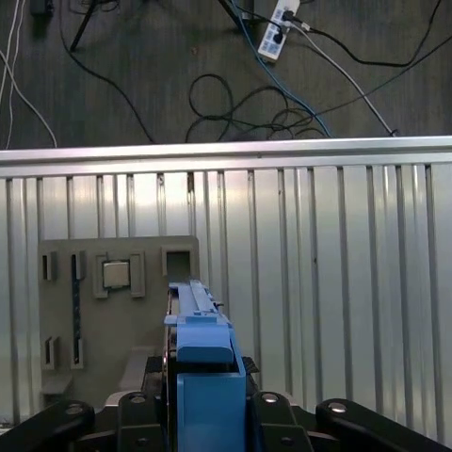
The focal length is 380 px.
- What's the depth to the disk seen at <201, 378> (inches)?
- Approximately 4.7 in.
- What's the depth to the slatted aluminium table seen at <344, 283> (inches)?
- Approximately 19.5 in.
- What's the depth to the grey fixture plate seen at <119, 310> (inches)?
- Approximately 18.9 in.
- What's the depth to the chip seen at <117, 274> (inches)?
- Approximately 18.7 in.
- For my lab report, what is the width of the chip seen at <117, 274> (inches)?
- I'd say 1.3 in.
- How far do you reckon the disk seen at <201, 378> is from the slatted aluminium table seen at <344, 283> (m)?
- Around 0.437 m, point to point.
